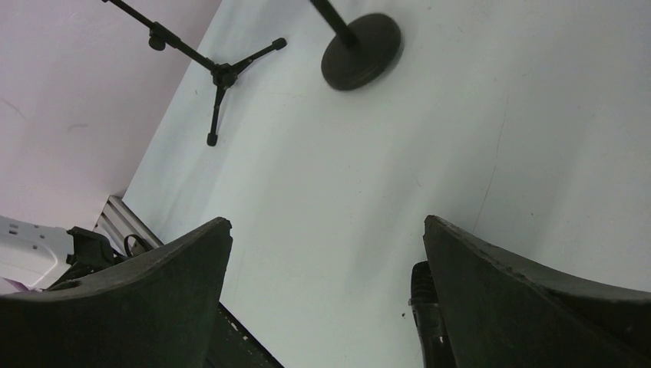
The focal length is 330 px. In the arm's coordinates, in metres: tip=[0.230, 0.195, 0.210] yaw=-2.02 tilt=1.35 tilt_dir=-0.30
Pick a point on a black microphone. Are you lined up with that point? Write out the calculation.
Black microphone: at (424, 302)
Spot straight below the gripper: (449, 277)
Gap right in the picture: about -0.011 m
Gap up in the picture: about -0.024 m
Picture right, in the arm's axes = (cos(yaw), sin(yaw)) = (cos(-2.02), sin(-2.02)) = (-0.434, -0.901)
Picture up, in the arm's axes = (-sin(yaw), cos(yaw)) = (0.901, -0.434)
Move = gap right * picture right + gap up * picture up = -0.011 * (-0.434, -0.901) + (-0.024) * (0.901, -0.434) = (-0.017, 0.020) m
Goal = tip + move = (0.230, 0.195) + (-0.017, 0.020) = (0.213, 0.215) m
Length of the move = sqrt((-0.017)^2 + 0.020^2) = 0.026 m
Lined up (within 0.02 m)? 0.026 >= 0.02, so no
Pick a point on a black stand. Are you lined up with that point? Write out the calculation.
Black stand: at (362, 49)
Spot straight below the gripper: (449, 277)
Gap right in the picture: about -0.054 m
Gap up in the picture: about 0.274 m
Picture right, in the arm's axes = (cos(yaw), sin(yaw)) = (cos(-2.02), sin(-2.02)) = (-0.434, -0.901)
Picture up, in the arm's axes = (-sin(yaw), cos(yaw)) = (0.901, -0.434)
Move = gap right * picture right + gap up * picture up = -0.054 * (-0.434, -0.901) + 0.274 * (0.901, -0.434) = (0.270, -0.070) m
Goal = tip + move = (0.230, 0.195) + (0.270, -0.070) = (0.500, 0.125) m
Length of the move = sqrt(0.270^2 + (-0.070)^2) = 0.279 m
Lined up (within 0.02 m)? 0.279 >= 0.02, so no
